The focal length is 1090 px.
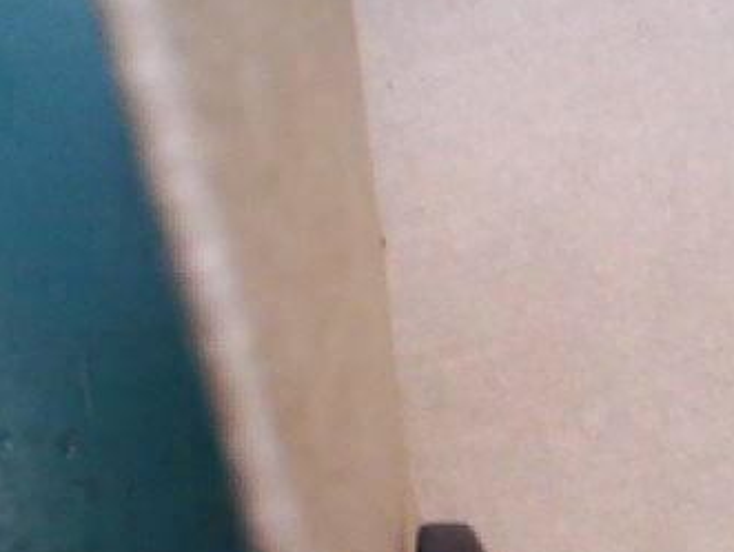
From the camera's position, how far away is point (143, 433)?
16.6 centimetres

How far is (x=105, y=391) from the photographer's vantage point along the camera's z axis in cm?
16.5

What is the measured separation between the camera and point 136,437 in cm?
16.6

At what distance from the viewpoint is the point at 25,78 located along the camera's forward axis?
156 millimetres

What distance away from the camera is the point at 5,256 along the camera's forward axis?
0.160 m

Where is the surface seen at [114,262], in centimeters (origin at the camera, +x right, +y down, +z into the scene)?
(-3.7, -0.2, 16.2)

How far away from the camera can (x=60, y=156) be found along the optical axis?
15.8 cm

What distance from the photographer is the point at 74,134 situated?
15.8 cm

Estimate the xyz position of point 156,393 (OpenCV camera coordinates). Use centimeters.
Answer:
(-3.2, 1.8, 16.5)

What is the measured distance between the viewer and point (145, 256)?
16.2 centimetres

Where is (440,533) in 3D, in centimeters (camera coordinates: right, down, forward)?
(0.8, 2.6, 11.2)

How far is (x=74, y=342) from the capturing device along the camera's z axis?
0.163 meters
